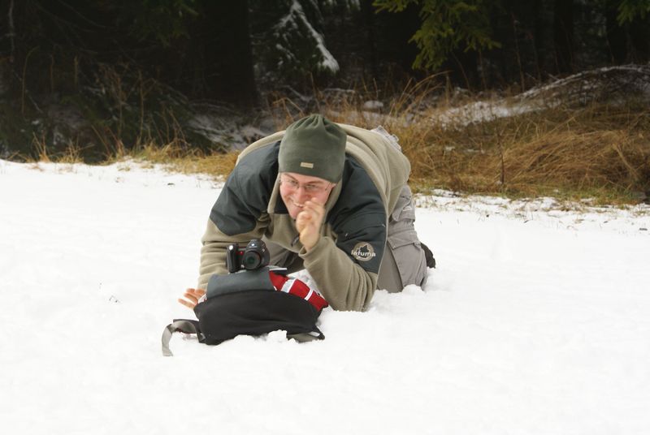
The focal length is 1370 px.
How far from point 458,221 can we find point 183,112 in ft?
28.9

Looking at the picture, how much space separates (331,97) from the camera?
19.3 metres

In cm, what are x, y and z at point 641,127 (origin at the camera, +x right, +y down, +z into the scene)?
(316, -90, 1362)

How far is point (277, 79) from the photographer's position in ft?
61.3

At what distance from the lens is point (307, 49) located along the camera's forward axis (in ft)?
56.5

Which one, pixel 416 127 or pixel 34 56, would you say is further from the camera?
pixel 34 56

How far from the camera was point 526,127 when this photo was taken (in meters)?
14.7

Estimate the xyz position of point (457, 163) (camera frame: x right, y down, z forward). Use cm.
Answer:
(127, -52, 1307)

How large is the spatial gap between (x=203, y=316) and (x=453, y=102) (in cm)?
1247

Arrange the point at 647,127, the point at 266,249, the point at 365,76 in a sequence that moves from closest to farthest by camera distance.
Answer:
the point at 266,249, the point at 647,127, the point at 365,76

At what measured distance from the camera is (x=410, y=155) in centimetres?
1337

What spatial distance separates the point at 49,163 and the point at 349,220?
32.0 ft

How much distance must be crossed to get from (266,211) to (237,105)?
14.8 m

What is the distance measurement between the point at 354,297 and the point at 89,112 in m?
12.2

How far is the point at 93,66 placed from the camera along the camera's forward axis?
17.8 meters

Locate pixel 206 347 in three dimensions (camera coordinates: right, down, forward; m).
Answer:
(-0.40, 0.44, 4.60)

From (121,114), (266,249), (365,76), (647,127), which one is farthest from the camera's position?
(365,76)

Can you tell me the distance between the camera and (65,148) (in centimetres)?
1652

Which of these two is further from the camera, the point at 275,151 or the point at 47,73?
the point at 47,73

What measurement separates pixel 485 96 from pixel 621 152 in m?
5.49

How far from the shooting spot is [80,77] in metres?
17.5

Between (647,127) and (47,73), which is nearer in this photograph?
(647,127)

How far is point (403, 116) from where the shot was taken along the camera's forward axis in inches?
565
